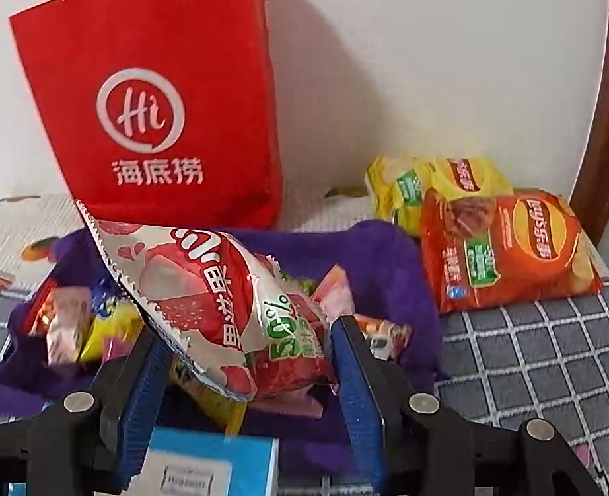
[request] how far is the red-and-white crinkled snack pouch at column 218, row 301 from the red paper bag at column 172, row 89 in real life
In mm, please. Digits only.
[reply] 267
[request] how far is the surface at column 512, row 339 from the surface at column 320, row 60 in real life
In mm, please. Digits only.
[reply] 343
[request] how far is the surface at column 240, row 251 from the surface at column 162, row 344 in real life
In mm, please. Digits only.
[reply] 34
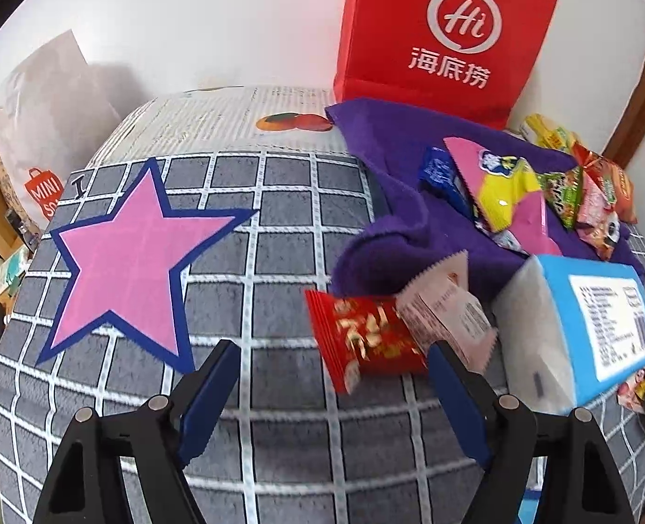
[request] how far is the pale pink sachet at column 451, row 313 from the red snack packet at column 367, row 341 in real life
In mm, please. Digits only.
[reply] 44
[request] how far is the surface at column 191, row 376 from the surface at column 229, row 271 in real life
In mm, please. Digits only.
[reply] 92
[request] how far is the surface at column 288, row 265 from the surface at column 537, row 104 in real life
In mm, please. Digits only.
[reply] 539
